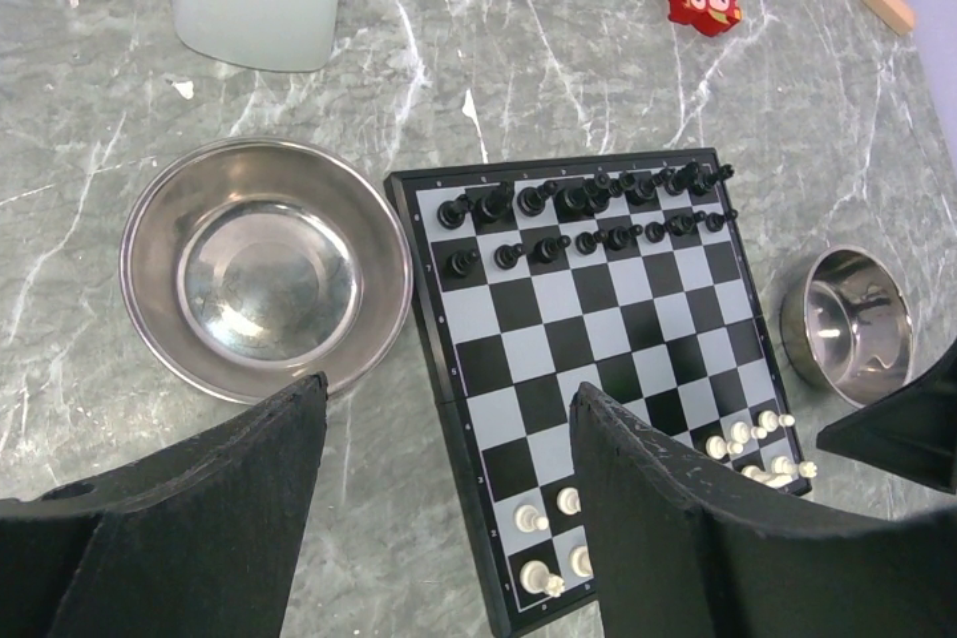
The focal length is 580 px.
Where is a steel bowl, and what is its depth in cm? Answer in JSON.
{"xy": [266, 273], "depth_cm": 31.9}
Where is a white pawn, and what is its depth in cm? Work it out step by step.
Location: (540, 581)
Edges: (524, 567), (558, 596)
Span in pixels = sqrt((558 - 524)^2 + (596 - 567)^2) = 45 px
True span: about 2.6 cm
Distance from the camera = focal length * true span / span in pixels = 580 * 2.6 / 45 = 33.5 cm
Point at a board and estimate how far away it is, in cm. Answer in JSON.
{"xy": [634, 319], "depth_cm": 40.0}
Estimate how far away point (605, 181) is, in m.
0.362
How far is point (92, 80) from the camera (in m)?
0.302
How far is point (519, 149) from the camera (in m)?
0.405
